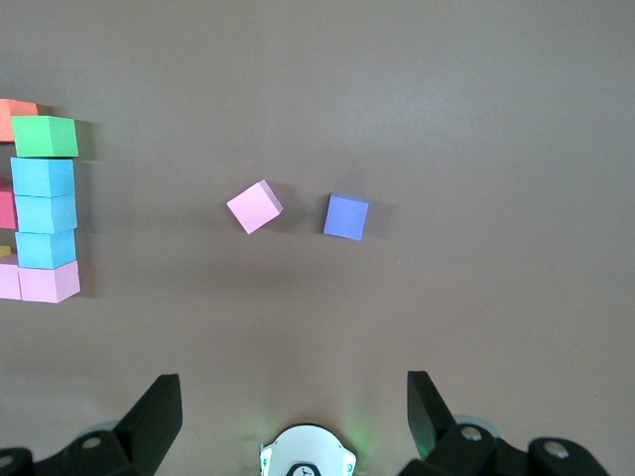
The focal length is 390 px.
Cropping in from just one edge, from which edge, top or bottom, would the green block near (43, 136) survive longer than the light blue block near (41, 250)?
bottom

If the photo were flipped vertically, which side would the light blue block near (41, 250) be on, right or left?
left

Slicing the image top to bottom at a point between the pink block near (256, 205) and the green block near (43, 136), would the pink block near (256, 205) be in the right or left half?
right

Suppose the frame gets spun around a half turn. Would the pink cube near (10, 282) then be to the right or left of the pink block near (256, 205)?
right

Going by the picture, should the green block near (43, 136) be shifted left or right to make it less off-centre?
right

